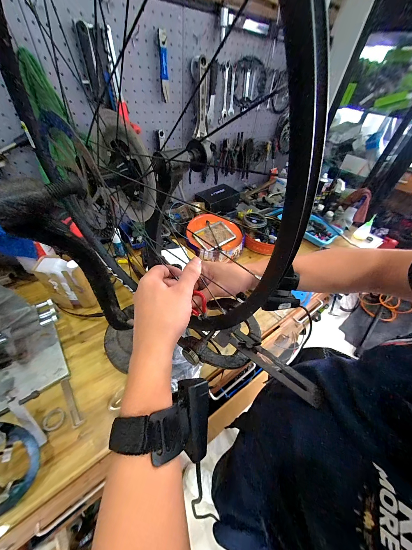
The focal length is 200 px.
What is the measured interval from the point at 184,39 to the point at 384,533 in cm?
109.1

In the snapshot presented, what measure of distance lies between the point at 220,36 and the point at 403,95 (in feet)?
3.803

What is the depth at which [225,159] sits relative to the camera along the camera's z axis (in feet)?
3.591

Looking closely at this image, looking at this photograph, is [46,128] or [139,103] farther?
[139,103]

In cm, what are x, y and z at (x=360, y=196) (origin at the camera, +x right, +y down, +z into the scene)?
(91.8, -46.3, 120.4)

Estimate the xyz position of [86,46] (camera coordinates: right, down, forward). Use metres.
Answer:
(-0.331, -0.635, 0.563)

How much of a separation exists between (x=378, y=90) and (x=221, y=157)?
1092 millimetres

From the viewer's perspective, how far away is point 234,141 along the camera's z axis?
1062 millimetres

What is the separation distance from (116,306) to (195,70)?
881 mm

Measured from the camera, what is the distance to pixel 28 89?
0.552 m

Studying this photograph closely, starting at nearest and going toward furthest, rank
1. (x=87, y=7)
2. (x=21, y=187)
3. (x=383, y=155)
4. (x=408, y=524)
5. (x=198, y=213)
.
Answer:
(x=408, y=524), (x=87, y=7), (x=21, y=187), (x=198, y=213), (x=383, y=155)

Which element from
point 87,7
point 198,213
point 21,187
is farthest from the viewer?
point 198,213

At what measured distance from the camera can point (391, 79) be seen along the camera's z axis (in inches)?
46.93

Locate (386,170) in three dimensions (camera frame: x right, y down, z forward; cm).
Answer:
(121.5, -70.5, 136.6)

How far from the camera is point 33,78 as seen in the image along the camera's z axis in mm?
542

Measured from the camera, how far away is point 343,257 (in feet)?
1.196

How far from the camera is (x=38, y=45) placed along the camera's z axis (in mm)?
513

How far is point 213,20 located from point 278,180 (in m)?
0.900

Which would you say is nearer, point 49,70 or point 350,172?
point 49,70

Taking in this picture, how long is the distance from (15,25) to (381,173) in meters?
1.870

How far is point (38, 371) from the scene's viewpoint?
575mm

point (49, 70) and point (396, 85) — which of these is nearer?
point (49, 70)

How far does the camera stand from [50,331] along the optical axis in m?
0.658
